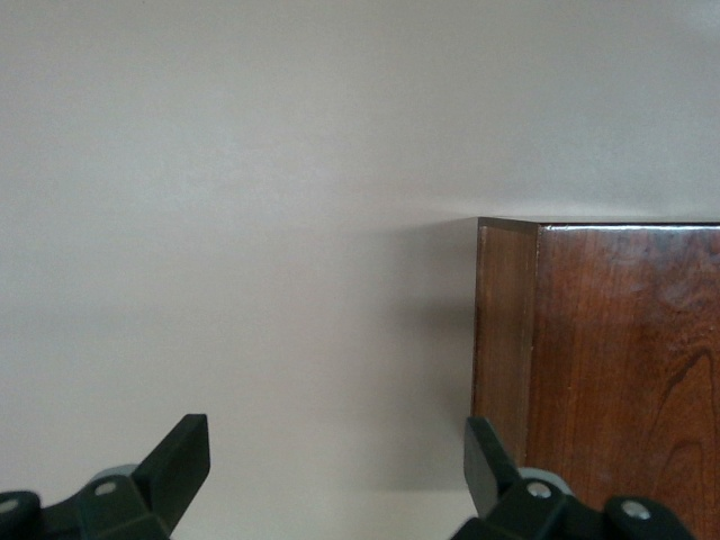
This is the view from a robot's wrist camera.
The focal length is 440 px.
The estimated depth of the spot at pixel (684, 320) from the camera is 15.4 inches.
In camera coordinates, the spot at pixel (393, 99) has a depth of 22.3 inches.
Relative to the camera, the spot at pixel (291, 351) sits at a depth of 24.4 inches.
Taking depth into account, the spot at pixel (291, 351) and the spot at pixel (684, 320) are 18.1 inches apart.
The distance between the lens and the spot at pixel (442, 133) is 22.5 inches.
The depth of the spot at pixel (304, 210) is 23.2 inches.
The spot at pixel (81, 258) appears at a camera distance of 23.7 inches.
